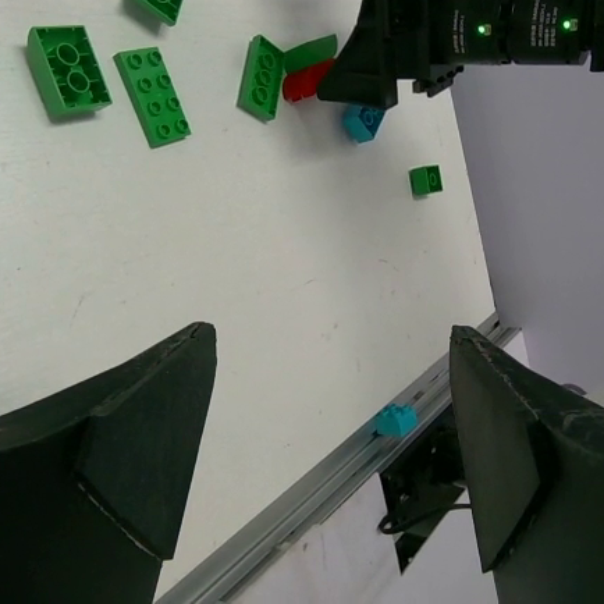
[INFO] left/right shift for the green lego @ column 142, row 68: 13.8 cm to the left.
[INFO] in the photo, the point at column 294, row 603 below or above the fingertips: Below.
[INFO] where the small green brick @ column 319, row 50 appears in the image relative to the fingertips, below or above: Above.
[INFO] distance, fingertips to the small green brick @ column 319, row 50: 39.2 cm.
